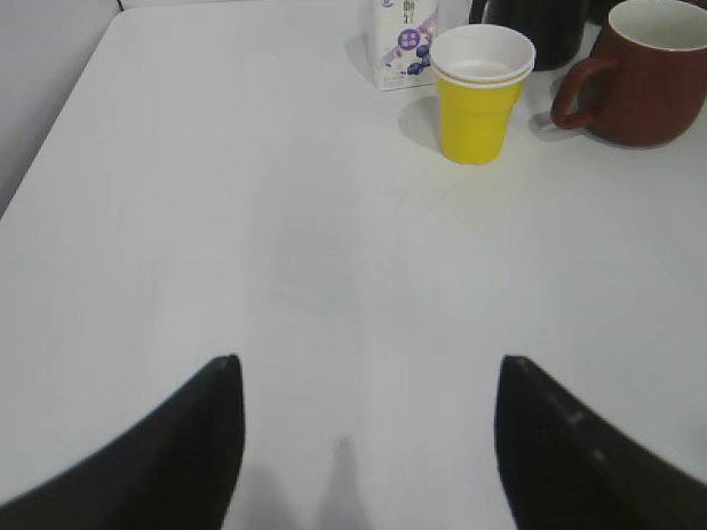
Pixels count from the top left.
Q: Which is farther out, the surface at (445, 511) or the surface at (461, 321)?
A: the surface at (461, 321)
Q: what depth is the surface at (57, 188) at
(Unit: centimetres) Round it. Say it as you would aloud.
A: forty-four centimetres
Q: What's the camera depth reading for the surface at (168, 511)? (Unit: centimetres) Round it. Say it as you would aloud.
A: eight centimetres
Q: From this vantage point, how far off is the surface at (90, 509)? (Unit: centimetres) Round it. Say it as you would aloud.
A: seven centimetres
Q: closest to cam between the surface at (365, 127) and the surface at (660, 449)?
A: the surface at (660, 449)
